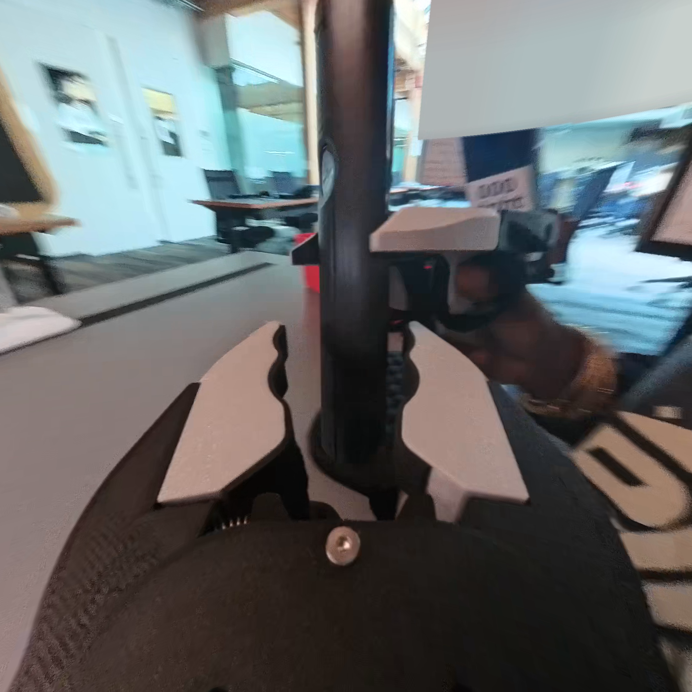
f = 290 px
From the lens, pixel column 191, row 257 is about 385.5 cm away.
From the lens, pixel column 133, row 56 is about 374.5 cm away.
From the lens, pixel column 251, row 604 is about 4.3 cm away.
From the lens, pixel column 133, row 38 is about 370.1 cm away.
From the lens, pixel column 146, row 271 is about 323.6 cm away.
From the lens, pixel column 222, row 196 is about 265.0 cm away.
